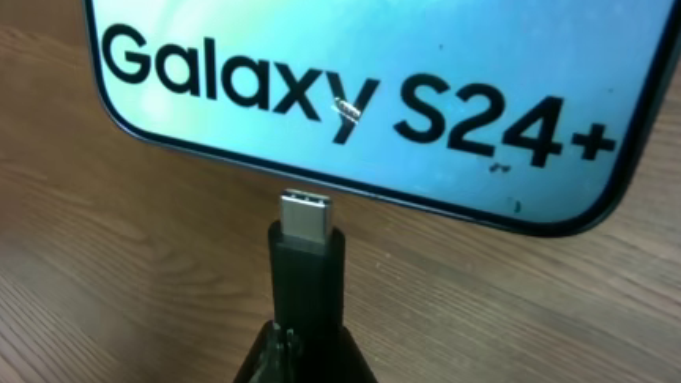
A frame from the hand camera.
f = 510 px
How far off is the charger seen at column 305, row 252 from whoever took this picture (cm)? 8.3 centimeters.
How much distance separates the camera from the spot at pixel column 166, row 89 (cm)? 6.9 centimeters.
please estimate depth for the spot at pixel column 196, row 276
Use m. 0.488 meters.
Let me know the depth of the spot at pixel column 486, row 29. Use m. 0.055 meters.
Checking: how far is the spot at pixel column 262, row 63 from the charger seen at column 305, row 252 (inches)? 1.3 inches.
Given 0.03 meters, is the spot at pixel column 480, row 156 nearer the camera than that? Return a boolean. False
